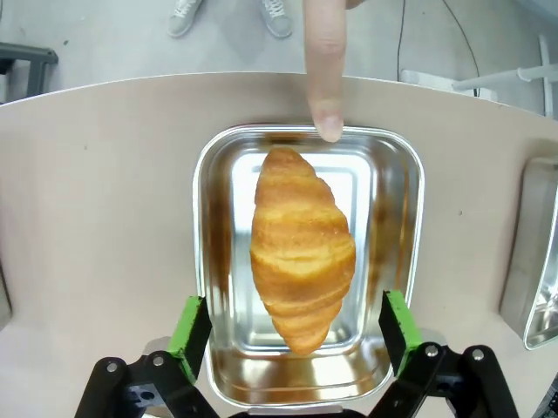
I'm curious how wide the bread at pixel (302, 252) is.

It's about 0.065 metres across.

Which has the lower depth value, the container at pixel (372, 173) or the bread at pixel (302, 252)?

The bread is in front.

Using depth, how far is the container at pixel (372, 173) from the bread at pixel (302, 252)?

It's about 0.080 metres.

